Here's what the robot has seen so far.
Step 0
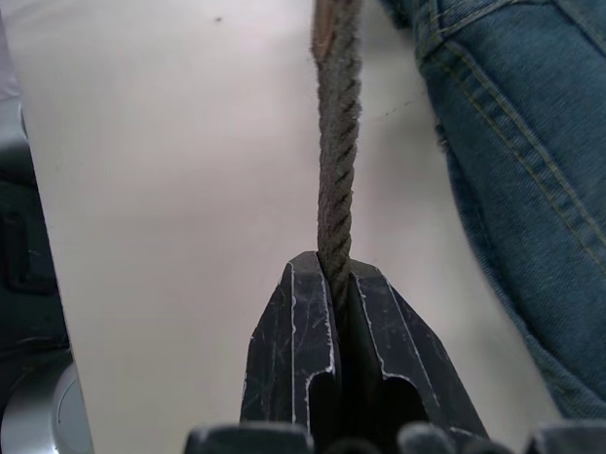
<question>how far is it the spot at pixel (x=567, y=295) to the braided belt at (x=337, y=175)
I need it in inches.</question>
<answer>Roughly 4.7 in</answer>
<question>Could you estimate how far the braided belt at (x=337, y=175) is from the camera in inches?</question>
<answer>Roughly 3.0 in</answer>
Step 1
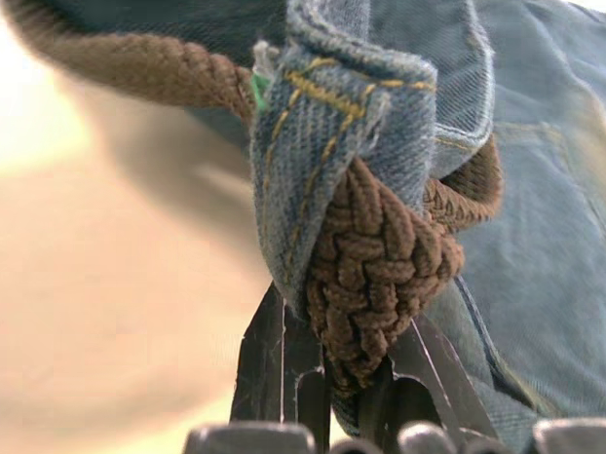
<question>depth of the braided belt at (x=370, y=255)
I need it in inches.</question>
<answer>Roughly 2.2 in</answer>
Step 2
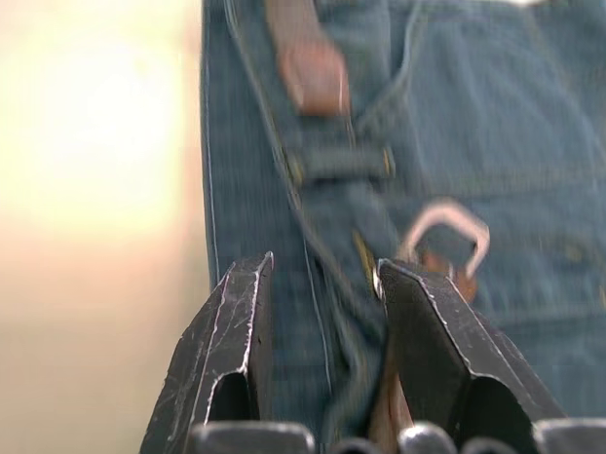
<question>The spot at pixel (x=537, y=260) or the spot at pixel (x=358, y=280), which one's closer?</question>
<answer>The spot at pixel (x=358, y=280)</answer>
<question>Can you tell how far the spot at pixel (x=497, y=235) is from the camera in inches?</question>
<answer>Roughly 7.6 in</answer>
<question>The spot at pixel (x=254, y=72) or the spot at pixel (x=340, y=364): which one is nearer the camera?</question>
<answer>The spot at pixel (x=340, y=364)</answer>
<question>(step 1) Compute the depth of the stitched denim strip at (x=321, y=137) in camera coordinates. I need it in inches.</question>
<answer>Roughly 2.2 in</answer>
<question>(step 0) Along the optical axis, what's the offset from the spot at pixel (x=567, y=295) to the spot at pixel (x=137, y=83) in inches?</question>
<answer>Roughly 2.1 in</answer>
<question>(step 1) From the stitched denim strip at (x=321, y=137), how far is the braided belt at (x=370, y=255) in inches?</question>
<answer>Roughly 0.7 in</answer>
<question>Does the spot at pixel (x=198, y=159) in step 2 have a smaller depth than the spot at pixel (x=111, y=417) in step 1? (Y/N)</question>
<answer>N</answer>
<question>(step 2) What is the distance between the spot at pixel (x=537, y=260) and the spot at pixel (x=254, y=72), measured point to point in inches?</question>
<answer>Roughly 6.6 in</answer>
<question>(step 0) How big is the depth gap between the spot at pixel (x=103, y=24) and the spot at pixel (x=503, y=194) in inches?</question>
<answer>Roughly 1.9 in</answer>
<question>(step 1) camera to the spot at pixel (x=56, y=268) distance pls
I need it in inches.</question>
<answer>Roughly 4.5 in</answer>
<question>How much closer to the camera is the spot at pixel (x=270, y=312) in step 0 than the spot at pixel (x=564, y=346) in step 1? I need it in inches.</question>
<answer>3.6 in</answer>
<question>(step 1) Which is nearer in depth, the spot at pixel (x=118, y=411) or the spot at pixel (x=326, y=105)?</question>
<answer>The spot at pixel (x=326, y=105)</answer>
